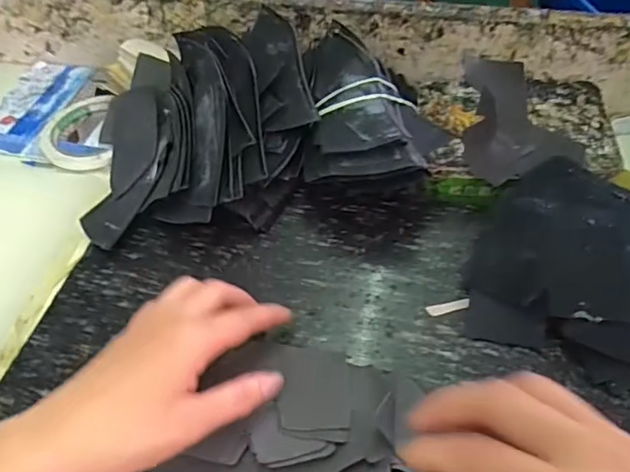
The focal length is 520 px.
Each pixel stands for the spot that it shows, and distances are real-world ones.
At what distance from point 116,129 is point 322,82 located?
0.213 meters

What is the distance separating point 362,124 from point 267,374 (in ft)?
0.620

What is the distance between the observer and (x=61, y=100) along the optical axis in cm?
55.0

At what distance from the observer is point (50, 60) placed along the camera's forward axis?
1.916 ft

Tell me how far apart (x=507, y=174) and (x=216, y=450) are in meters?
0.273

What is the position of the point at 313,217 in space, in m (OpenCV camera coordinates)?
(-0.001, -0.014, 0.407)

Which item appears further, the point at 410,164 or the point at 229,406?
the point at 410,164

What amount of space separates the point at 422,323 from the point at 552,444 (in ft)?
0.533

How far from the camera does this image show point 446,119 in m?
0.427

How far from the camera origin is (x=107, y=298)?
1.234 ft

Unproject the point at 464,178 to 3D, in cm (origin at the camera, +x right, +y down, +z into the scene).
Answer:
(11.4, -4.4, 39.4)

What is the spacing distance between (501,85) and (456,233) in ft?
0.374

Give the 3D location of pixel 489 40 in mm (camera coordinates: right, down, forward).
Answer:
(146, -164, 436)

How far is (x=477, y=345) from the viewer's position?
32.8 centimetres

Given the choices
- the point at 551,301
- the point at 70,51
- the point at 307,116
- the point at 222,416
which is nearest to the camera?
the point at 222,416

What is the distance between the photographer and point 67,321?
366 mm

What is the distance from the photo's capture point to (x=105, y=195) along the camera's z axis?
0.447 m

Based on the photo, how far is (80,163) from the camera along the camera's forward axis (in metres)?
0.480

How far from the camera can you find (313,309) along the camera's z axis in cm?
35.6

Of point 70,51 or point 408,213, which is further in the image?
point 70,51

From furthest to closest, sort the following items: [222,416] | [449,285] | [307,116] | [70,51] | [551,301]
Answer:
1. [70,51]
2. [307,116]
3. [449,285]
4. [551,301]
5. [222,416]

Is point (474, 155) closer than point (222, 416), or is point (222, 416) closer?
point (222, 416)

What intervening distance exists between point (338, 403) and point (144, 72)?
1.214ft
